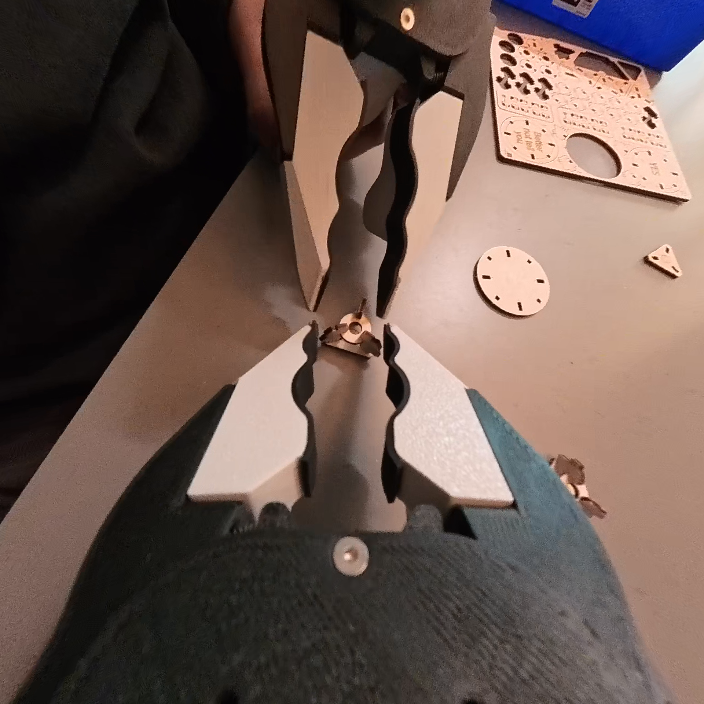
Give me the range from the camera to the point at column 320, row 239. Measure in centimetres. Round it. It's 13 cm away.
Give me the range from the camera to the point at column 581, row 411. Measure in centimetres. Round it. It's 18 cm away.
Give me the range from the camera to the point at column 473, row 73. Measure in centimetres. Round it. It's 13 cm away.
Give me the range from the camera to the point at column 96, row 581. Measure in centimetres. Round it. It's 5 cm away.
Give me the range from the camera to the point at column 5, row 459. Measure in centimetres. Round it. It's 17 cm away.
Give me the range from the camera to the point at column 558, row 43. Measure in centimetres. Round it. It's 30 cm away.
